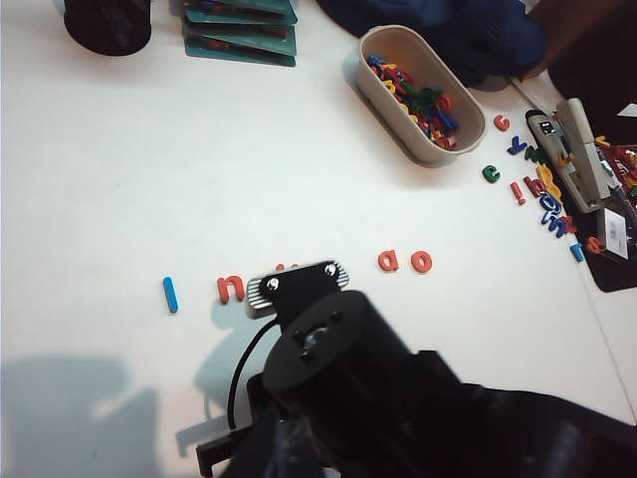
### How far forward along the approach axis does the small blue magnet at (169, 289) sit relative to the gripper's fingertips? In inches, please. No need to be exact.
10 in from the fingertips.

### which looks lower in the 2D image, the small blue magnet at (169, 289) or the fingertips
The fingertips are lower in the 2D image.

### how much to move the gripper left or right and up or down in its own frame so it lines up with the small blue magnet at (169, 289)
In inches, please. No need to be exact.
In the gripper's frame, pointing the fingers straight at the small blue magnet at (169, 289) calls for a shift of 5 in to the left and 6 in down.

